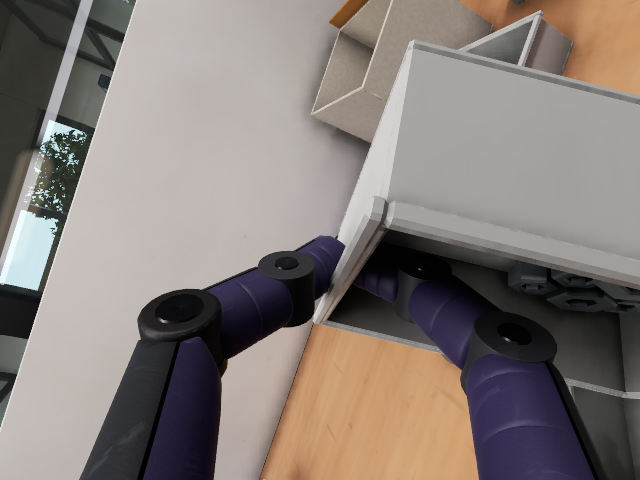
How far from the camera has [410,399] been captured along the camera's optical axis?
0.396 metres

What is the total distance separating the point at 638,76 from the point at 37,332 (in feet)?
2.404

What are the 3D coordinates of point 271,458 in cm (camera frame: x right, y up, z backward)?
(-8.6, -38.6, -66.8)

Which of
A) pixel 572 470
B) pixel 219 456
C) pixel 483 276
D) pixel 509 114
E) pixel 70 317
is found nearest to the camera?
pixel 572 470

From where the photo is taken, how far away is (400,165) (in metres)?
0.076

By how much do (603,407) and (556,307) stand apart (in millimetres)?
81

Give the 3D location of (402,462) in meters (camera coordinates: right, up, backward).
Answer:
(0.083, -0.224, -0.380)

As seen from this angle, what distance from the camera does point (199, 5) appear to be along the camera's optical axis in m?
0.542

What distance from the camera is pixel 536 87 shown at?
0.288 ft

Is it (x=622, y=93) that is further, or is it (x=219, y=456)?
(x=219, y=456)

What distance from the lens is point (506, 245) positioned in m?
0.069

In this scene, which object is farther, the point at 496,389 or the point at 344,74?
the point at 344,74

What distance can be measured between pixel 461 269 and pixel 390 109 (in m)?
0.120

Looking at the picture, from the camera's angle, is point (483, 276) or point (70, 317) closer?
point (483, 276)

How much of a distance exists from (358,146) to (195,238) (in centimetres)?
31.2

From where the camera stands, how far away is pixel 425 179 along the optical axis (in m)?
0.076

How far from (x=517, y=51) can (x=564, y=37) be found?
4.7cm

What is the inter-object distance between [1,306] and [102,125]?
32.2cm

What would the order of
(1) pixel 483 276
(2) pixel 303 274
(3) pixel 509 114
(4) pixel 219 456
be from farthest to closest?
1. (4) pixel 219 456
2. (1) pixel 483 276
3. (2) pixel 303 274
4. (3) pixel 509 114

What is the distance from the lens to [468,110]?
0.083 metres

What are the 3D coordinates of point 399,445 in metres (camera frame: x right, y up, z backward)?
(0.082, -0.213, -0.391)

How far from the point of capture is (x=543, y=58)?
33.3cm

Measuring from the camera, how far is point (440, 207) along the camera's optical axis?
2.90 inches
